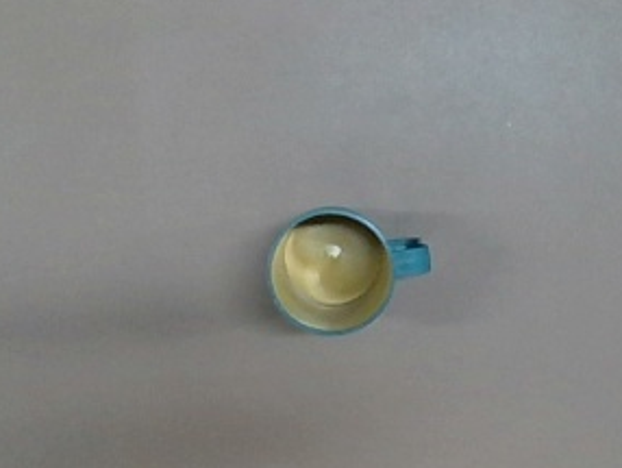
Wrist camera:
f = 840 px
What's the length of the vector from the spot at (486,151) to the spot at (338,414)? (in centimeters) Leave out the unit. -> 22.8
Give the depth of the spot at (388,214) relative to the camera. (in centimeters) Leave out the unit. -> 63.1
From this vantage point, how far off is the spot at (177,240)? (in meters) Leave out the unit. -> 0.643
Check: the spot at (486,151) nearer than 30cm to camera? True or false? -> False.
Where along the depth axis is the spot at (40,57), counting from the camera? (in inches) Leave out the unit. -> 25.1
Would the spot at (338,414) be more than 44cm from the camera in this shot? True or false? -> True.
